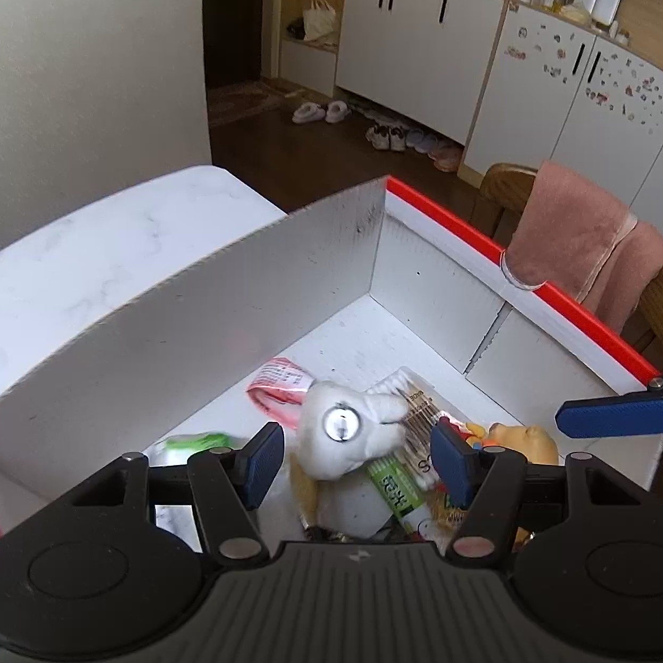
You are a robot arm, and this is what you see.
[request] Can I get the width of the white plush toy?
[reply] 5.3 centimetres
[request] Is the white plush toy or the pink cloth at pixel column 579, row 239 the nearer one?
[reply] the white plush toy
